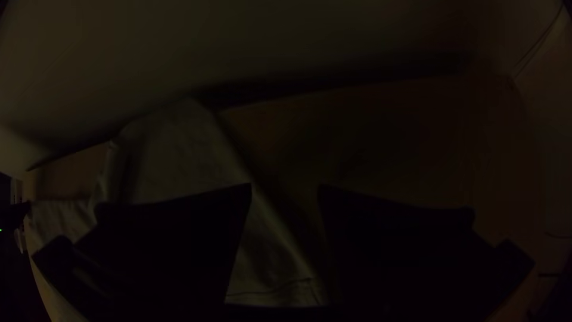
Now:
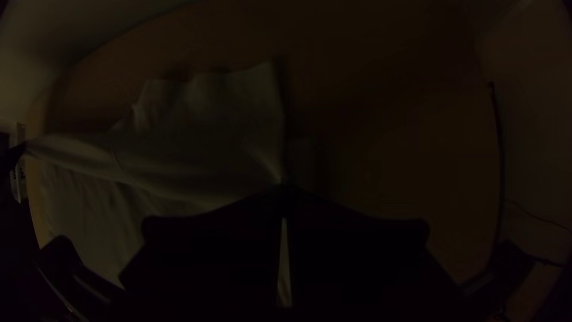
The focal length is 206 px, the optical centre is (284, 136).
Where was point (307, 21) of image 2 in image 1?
[374, 173]
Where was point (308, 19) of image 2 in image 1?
[375, 169]
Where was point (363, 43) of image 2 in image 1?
[448, 197]
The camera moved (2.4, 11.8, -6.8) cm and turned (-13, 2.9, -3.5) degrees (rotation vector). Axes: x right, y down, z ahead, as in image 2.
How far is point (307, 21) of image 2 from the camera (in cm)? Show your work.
In image 1: (374, 173)
Lens distortion: too large to triangulate
Depth ~ 18.8 cm
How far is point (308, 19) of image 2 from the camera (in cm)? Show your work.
In image 1: (375, 169)
Lens distortion: too large to triangulate
Depth ~ 18.8 cm
